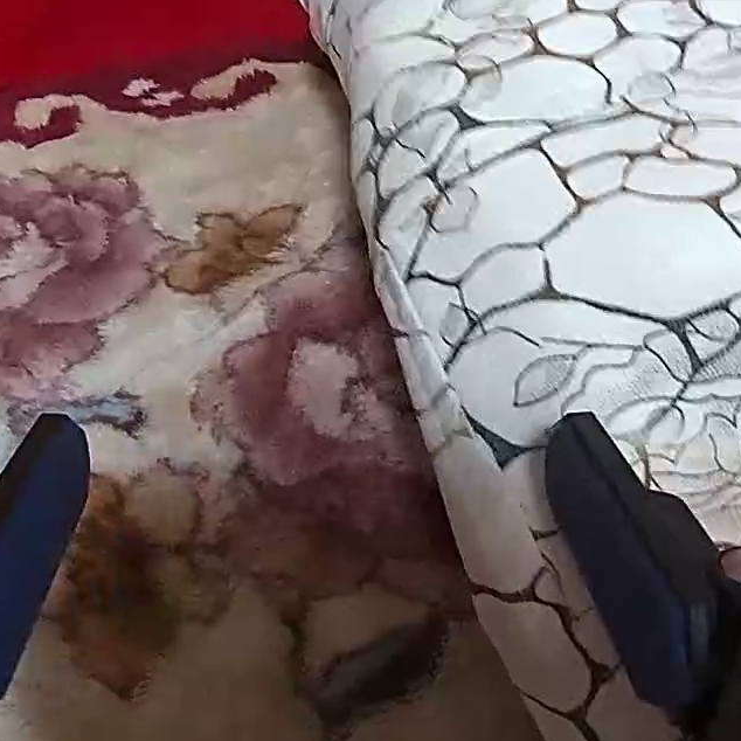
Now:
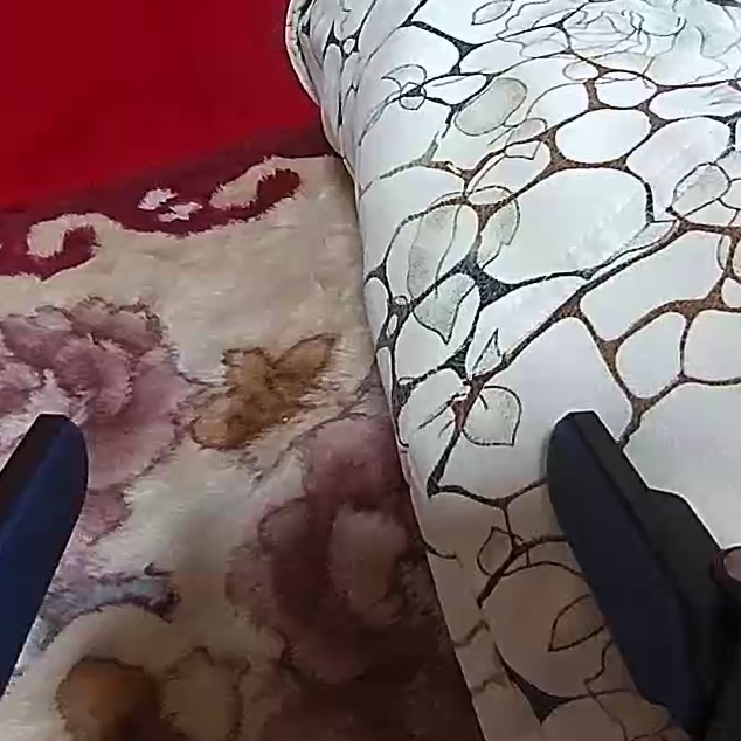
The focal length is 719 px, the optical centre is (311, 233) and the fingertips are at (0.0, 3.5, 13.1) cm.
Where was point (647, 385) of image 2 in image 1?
[591, 191]
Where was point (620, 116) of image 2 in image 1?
[592, 20]
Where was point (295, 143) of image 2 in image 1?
[274, 49]
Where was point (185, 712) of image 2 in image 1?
[147, 514]
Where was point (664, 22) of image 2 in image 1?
out of view
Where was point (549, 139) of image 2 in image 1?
[531, 32]
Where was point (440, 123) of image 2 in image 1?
[437, 7]
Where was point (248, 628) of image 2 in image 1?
[209, 441]
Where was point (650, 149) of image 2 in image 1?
[613, 55]
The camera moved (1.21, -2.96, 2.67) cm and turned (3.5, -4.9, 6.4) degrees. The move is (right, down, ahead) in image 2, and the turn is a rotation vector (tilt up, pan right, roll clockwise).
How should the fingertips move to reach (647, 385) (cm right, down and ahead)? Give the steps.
Match in image 1: (591, 191)
Lens distortion: too large to triangulate
Depth ≈ 10.4 cm
Right of the camera ≈ 5.4 cm
Down from the camera ≈ 2.4 cm
Offset = (right, down, depth) − fingertips = (5.4, 2.4, 10.4) − (0.0, 3.5, 13.1) = (5.4, -1.1, -2.7) cm
Would closing now pinch that exact spot? no
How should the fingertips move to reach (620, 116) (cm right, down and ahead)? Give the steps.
Match in image 1: (592, 20)
Lens distortion: too large to triangulate
Depth ≈ 14.7 cm
Right of the camera ≈ 6.8 cm
Down from the camera ≈ -2.6 cm
Offset = (right, down, depth) − fingertips = (6.8, -2.6, 14.7) − (0.0, 3.5, 13.1) = (6.8, -6.1, 1.6) cm
Would closing now pinch that exact spot? no
